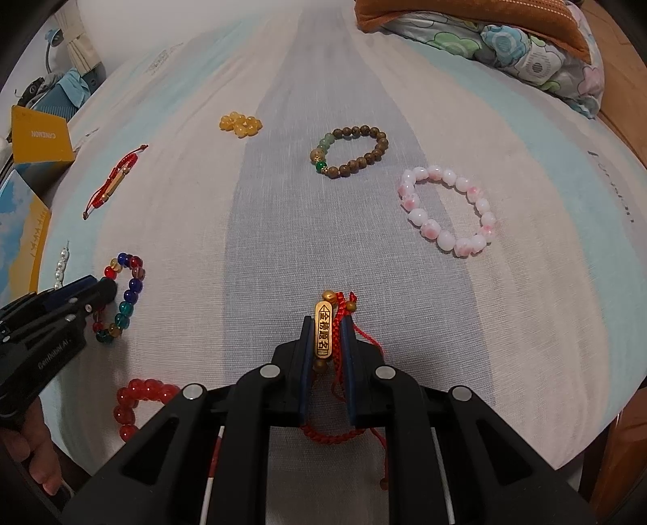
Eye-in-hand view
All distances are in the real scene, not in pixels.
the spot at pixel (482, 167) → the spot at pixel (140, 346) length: 12in.
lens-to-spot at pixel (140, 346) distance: 5in.
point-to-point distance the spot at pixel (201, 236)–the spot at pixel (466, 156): 9in.
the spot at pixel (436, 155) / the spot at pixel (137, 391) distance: 11in.
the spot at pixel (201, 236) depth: 6in.
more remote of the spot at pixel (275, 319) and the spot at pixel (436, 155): The spot at pixel (436, 155).
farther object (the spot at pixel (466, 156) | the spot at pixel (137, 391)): The spot at pixel (466, 156).
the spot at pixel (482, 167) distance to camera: 7in.
